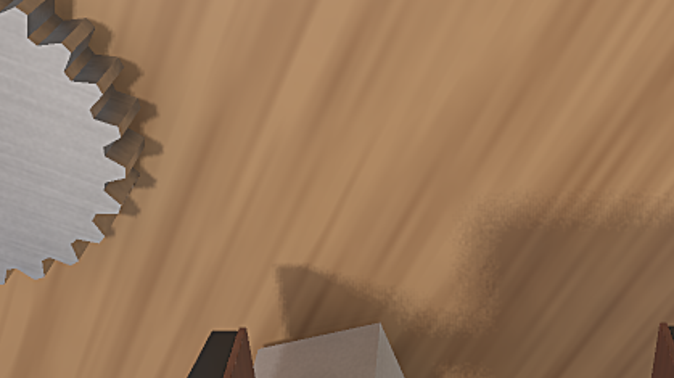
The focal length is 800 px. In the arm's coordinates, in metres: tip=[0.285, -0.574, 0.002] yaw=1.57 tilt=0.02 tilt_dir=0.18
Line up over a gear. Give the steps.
Gear: at (21, 127)
Spot straight below the gripper: (452, 284)
Offset right in the image ≈ -0.062 m
Offset up in the image ≈ 0.039 m
Image right, in the arm's axes = (cos(yaw), sin(yaw)) = (cos(1.57), sin(1.57)) = (0.001, 1.000)
Image up, in the arm's axes = (-sin(yaw), cos(yaw)) = (-1.000, 0.001)
Move = offset right * image right + offset up * image up = -0.062 * (0.001, 1.000) + 0.039 * (-1.000, 0.001) = (-0.039, -0.062) m
New position = tip + move = (0.285, -0.574) + (-0.039, -0.062) = (0.246, -0.636) m
Length of the move = sqrt((-0.039)^2 + (-0.062)^2) = 0.073 m
Lined up before moving (within 0.02 m)? 0.073 >= 0.02, so no
